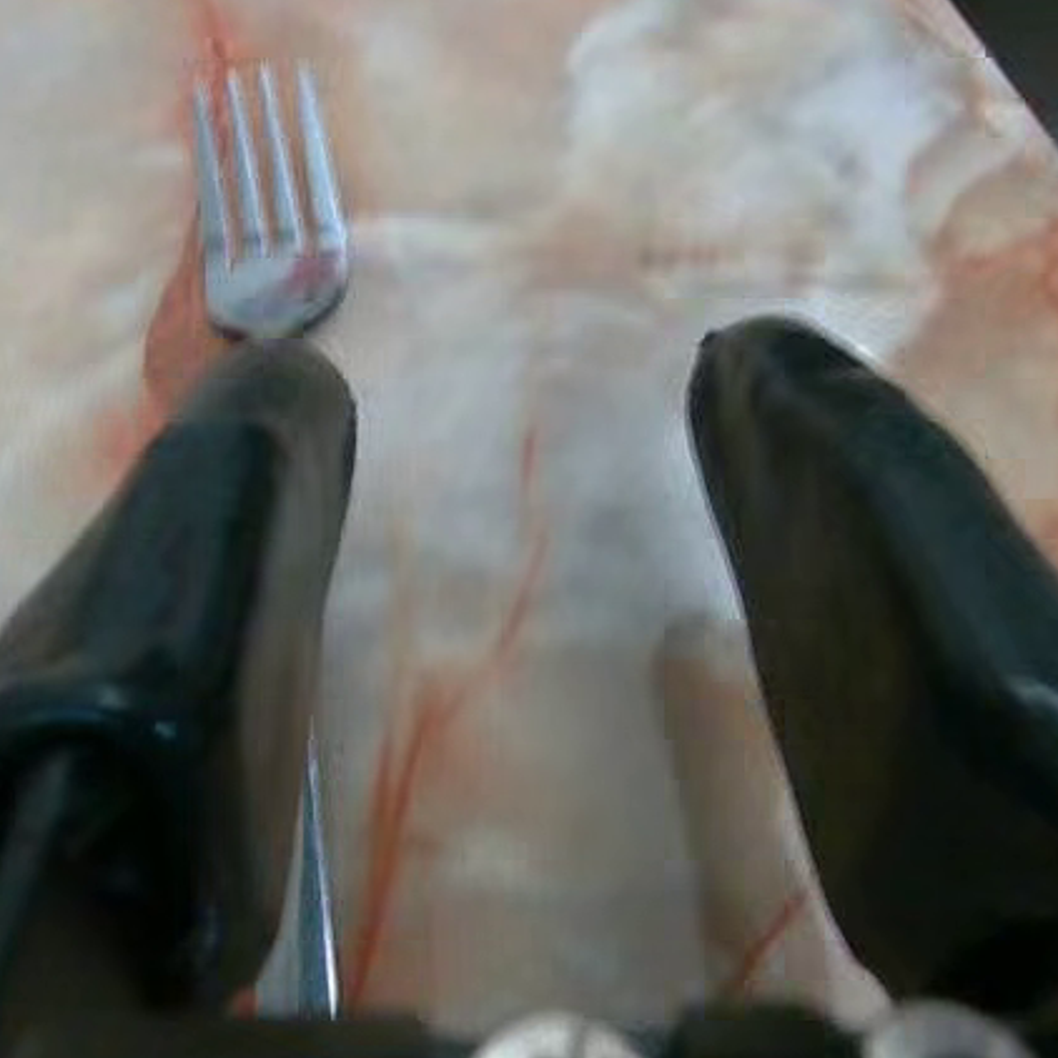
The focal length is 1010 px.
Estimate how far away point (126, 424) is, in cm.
15.4
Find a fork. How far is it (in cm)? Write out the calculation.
Pixel: (267, 211)
Edges: (197, 200), (339, 190)
Size in pixels = √((339 − 197)² + (200 − 190)²) = 142 px
True size ≈ 2.6 cm
Depth = focal length × true size / size in pixels = 1010 × 2.6 / 142 = 18.5 cm
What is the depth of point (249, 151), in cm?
19.3
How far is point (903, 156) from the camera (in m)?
0.178
